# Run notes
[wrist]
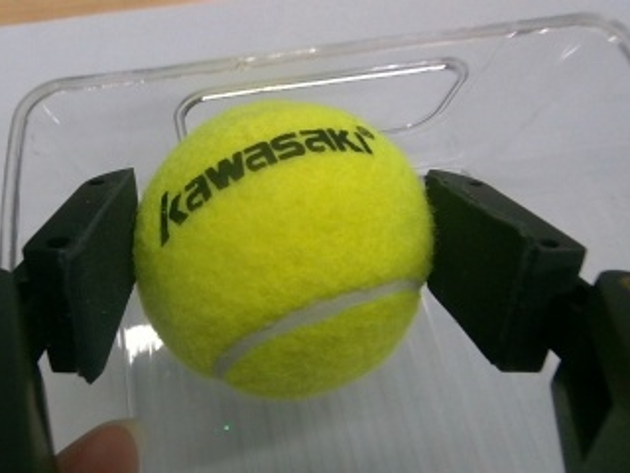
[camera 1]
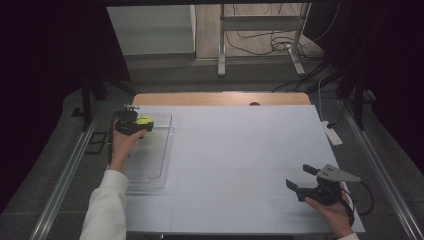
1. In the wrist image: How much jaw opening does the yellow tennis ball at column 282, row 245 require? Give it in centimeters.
5.2 centimetres.
